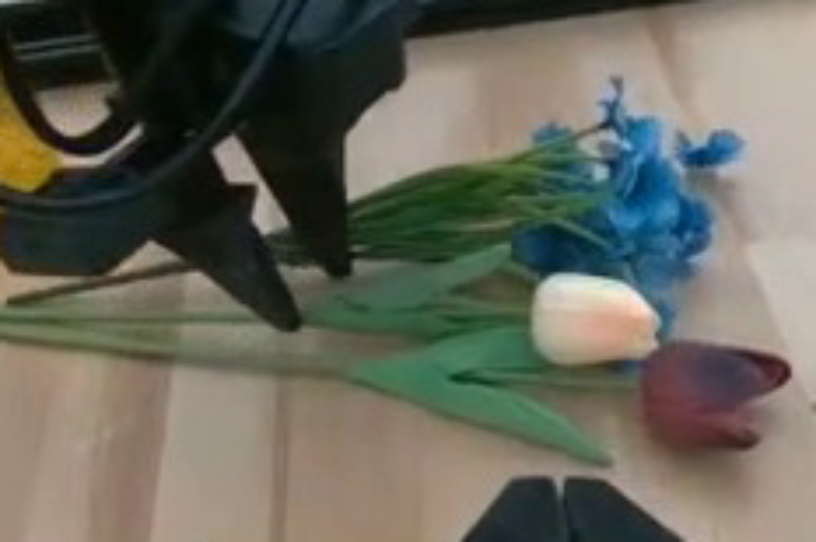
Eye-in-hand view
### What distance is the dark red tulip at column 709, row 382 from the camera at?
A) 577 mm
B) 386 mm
B

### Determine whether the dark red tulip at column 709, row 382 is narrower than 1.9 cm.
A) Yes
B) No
B

